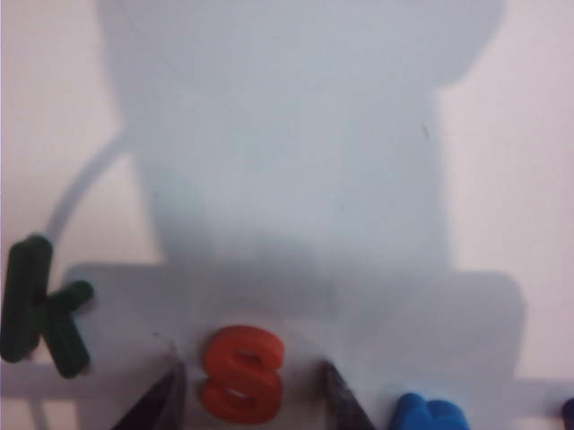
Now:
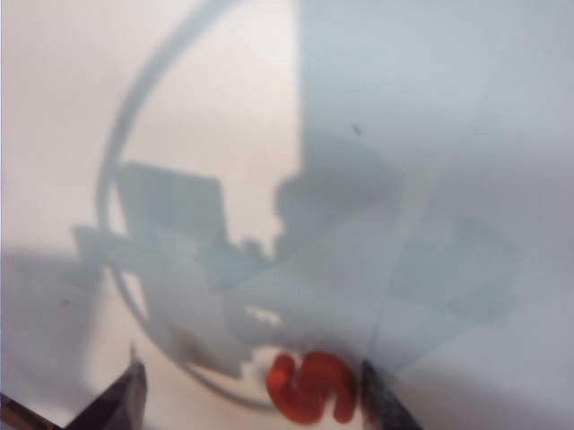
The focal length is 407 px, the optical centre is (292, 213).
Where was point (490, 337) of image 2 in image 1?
out of view
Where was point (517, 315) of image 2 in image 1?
out of view
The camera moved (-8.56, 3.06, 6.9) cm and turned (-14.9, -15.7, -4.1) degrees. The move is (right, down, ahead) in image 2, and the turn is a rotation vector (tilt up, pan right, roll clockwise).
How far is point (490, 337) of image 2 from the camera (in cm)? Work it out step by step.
Match in image 1: out of view, so can't triangulate
Depth by eye ≈ 8.5 cm
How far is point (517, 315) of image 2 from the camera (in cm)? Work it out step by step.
Match in image 1: out of view, so can't triangulate
Depth by eye ≈ 8.1 cm
